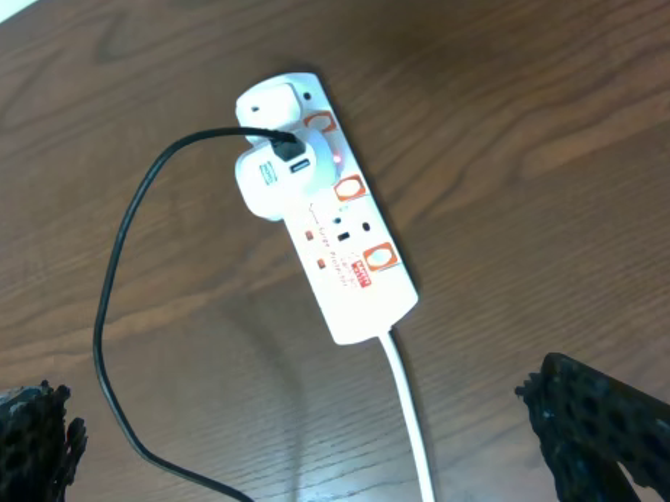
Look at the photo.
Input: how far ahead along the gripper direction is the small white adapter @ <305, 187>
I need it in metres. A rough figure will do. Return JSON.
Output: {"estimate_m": 0.24}
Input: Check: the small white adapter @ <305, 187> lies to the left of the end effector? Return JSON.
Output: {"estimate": false}
